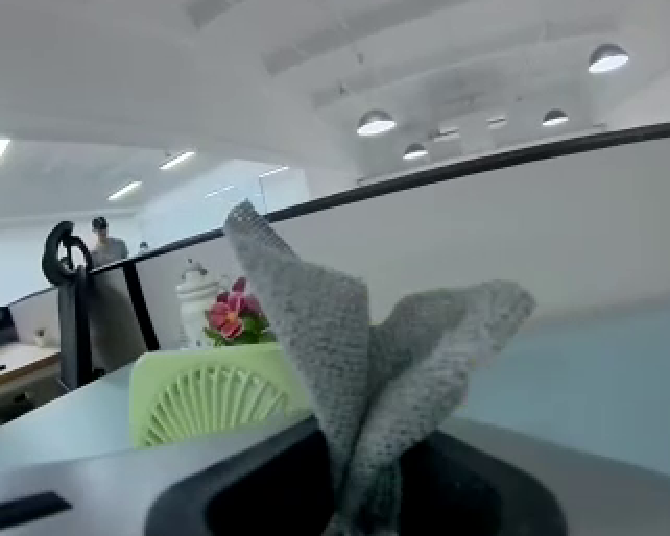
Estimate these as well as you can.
<question>In this picture, how far from the camera is the surface at column 539, row 117?</question>
<answer>491 cm</answer>
<question>In this picture, how far from the camera is the surface at column 305, row 161?</question>
<answer>503 cm</answer>
<question>In this picture, how far from the camera is the surface at column 422, row 80?</question>
<answer>466 cm</answer>
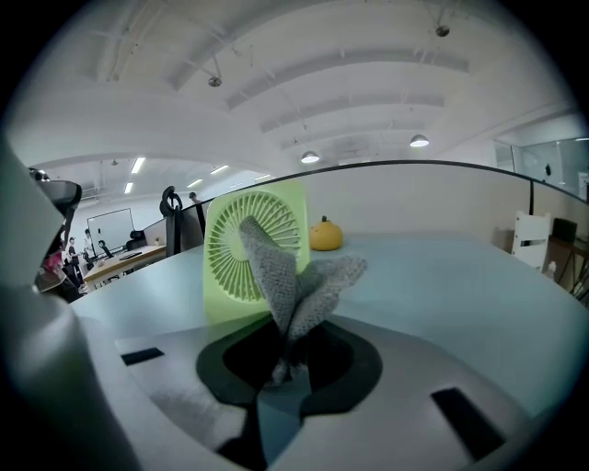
<question>In this picture, how far from the camera is the surface at column 363, row 155?</question>
<answer>505 cm</answer>
<question>In this picture, how far from the camera is the surface at column 247, row 130?</question>
<answer>309 cm</answer>
<question>In this picture, how far from the camera is the surface at column 325, row 218?</question>
<answer>35 cm</answer>
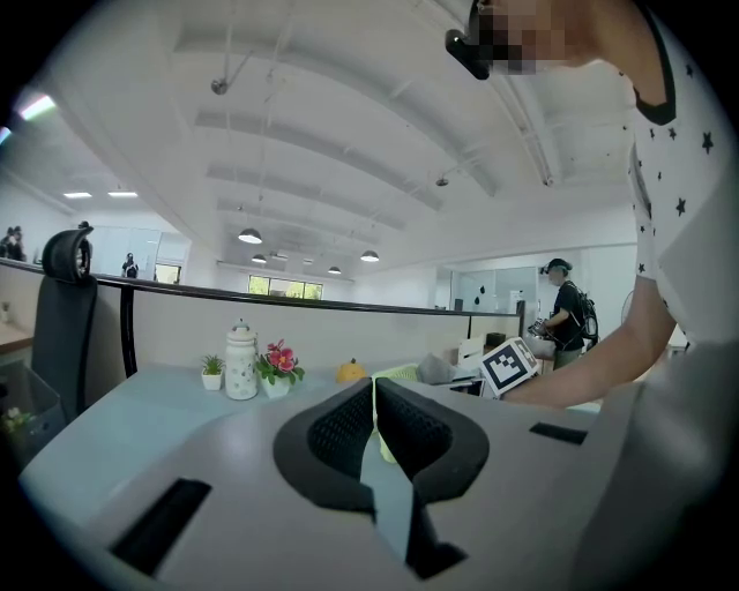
<question>In this picture, how far from the camera is the green basket at column 394, row 373?</question>
<answer>31 cm</answer>
<question>In this picture, how far from the camera is the surface at column 457, row 156?</question>
<answer>224 cm</answer>
<question>In this picture, how far from the camera is the surface at column 408, row 143?</question>
<answer>235 cm</answer>
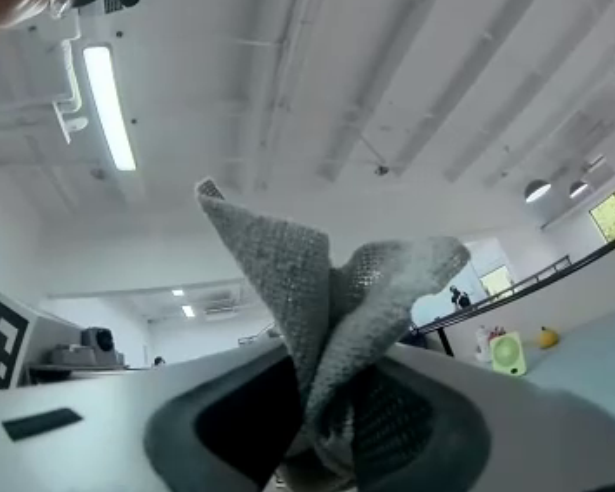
<question>In this picture, how far from the camera is the surface at column 273, row 14?</question>
<answer>154 cm</answer>
<question>In this picture, how far from the camera is the surface at column 223, row 93?</question>
<answer>224 cm</answer>
<question>In this picture, how far from the camera is the surface at column 263, row 26?</question>
<answer>169 cm</answer>
